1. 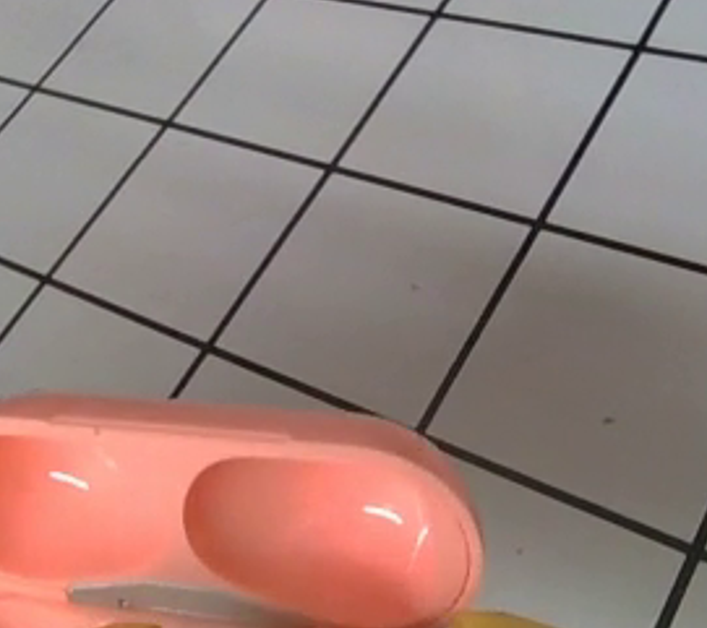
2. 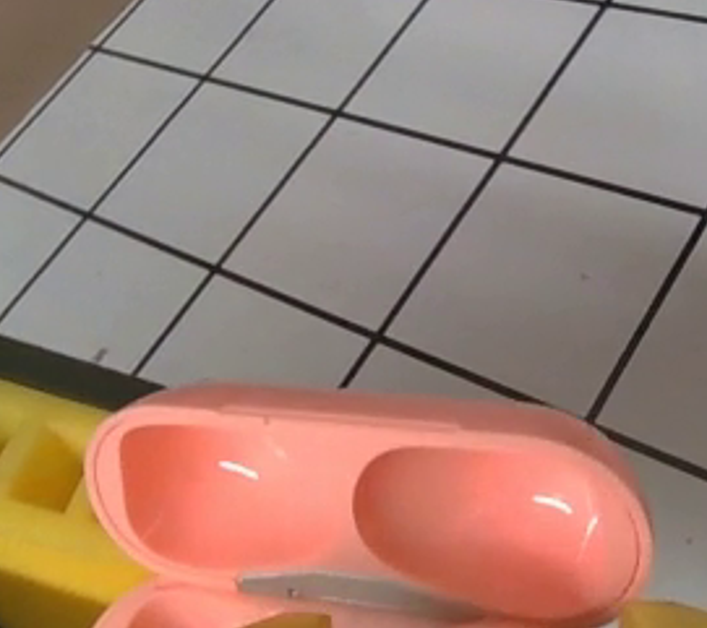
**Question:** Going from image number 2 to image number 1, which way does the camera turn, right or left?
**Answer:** Right.

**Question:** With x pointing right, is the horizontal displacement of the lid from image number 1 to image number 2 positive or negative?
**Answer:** Positive.

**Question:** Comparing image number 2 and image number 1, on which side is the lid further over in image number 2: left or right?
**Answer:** Right.

